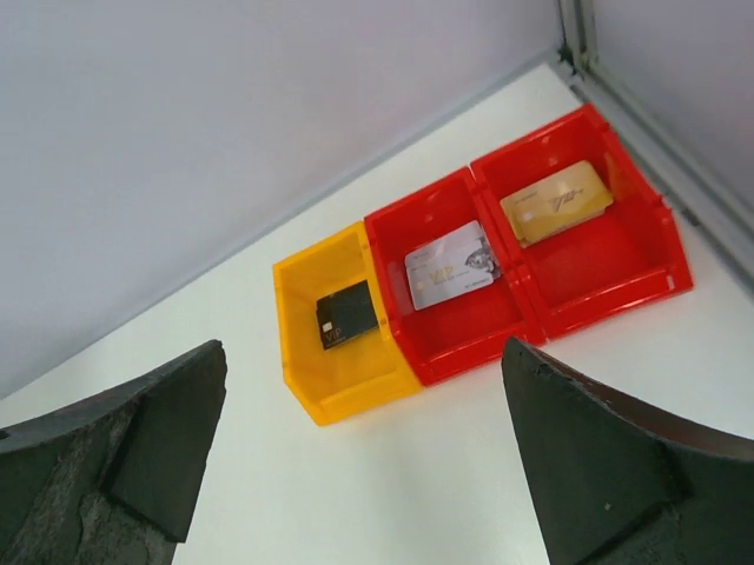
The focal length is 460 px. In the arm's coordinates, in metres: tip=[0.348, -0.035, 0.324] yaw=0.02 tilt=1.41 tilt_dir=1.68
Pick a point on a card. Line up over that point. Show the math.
Card: at (346, 317)
Going straight down, the gripper lands at: (539, 467)
Offset right in the picture: about -0.173 m
Offset up in the picture: about 0.164 m
Picture right, in the arm's axes = (cos(yaw), sin(yaw)) = (cos(0.02), sin(0.02)) = (1.000, 0.020)
Picture up, in the arm's axes = (-sin(yaw), cos(yaw)) = (-0.020, 1.000)
Move = offset right * picture right + offset up * picture up = -0.173 * (1.000, 0.020) + 0.164 * (-0.020, 1.000) = (-0.176, 0.161) m
Goal = tip + move = (0.348, -0.035) + (-0.176, 0.161) = (0.172, 0.126) m
Length of the move = sqrt((-0.176)^2 + 0.161^2) = 0.239 m
Already lined up (within 0.02 m)? 0.239 >= 0.02, so no
